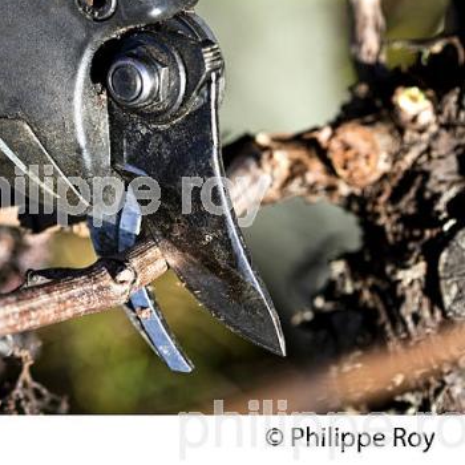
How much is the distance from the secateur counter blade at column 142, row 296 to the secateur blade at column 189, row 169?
4.5 centimeters

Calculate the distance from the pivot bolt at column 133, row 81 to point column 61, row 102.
2.5 centimeters

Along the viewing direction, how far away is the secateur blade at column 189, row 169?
37.6 centimeters

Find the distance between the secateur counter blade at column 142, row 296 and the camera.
40.1 centimeters

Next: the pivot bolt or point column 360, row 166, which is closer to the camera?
the pivot bolt

